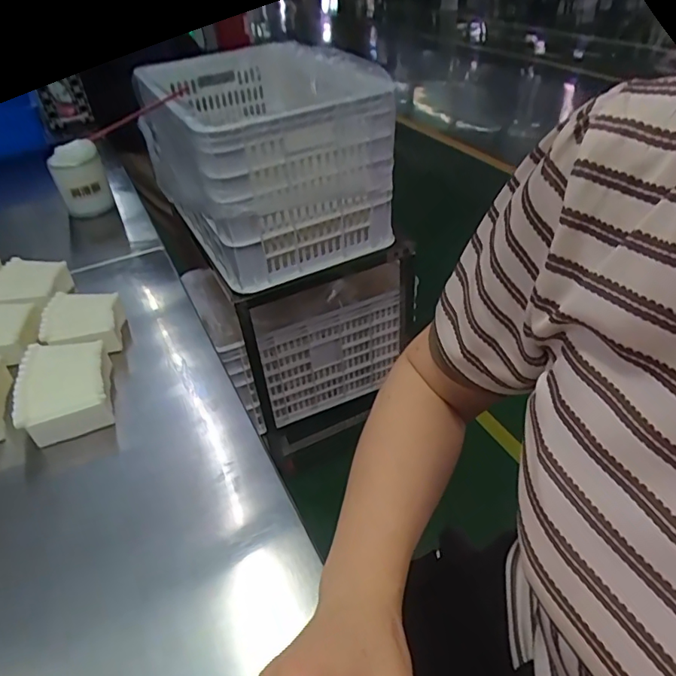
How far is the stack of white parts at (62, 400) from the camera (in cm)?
55.0
